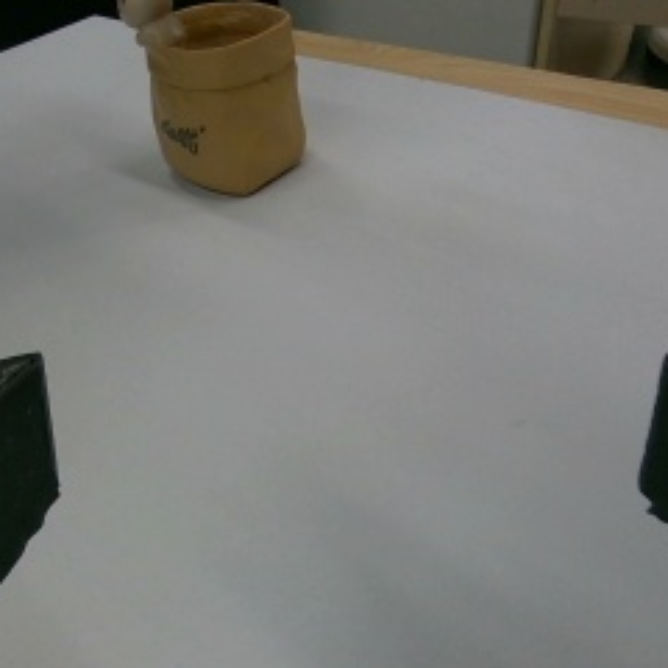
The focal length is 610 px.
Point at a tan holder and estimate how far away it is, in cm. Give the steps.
Pixel: (232, 96)
Edges: (153, 106), (297, 92)
Apparent span = sqrt((297 - 153)**2 + (106 - 92)**2) = 145 px
Actual span ~ 7.4 cm
Depth = focal length * actual span / apparent span = 610 * 7.4 / 145 = 31.1 cm
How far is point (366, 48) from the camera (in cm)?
51.6
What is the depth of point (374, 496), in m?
0.183
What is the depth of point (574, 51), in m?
1.443
